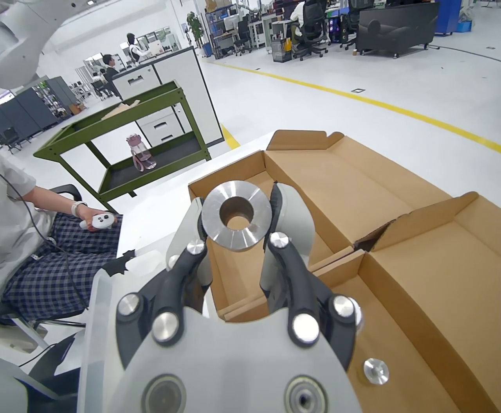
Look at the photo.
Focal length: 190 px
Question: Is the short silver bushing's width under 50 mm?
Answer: yes

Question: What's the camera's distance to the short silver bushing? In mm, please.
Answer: 110 mm

